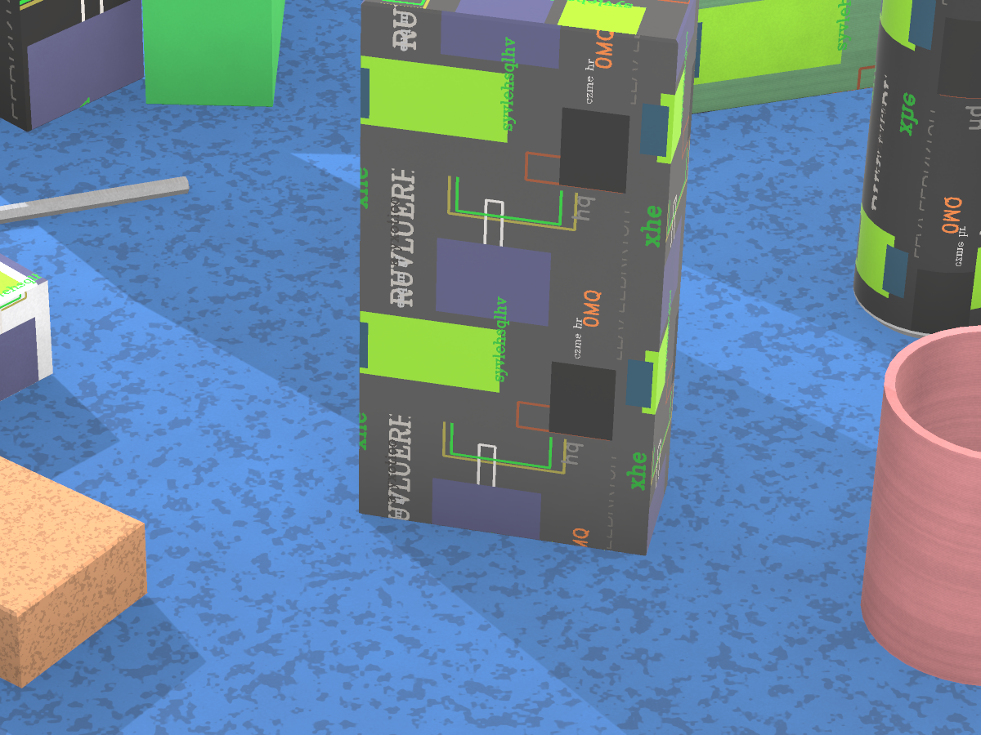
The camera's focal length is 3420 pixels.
Distance between the box seen at column 522, row 262 and the spot at column 714, row 427 please
I need it in centimetres.
Answer: about 12.9 centimetres
Where along the depth axis is the box seen at column 522, row 262, counting from the camera? I need it in centimetres.
Answer: about 95.4 centimetres
What is the depth value of the spot at column 87, row 421? I need it in centimetres.
Answer: about 105.1 centimetres
What distance is there between the spot at column 211, row 261 and the spot at column 87, row 421? I need it in centimetres.
Answer: about 9.9 centimetres
I want to know how far the spot at column 371, row 1 is from the camera. I need it in centimetres.
Answer: about 92.0 centimetres
I want to know how far the spot at column 211, row 261 is from the camera. I need it in centimetres.
Answer: about 113.0 centimetres
What distance separates the spot at column 714, row 427 from the camera? I need it in centimetres.
Answer: about 105.7 centimetres
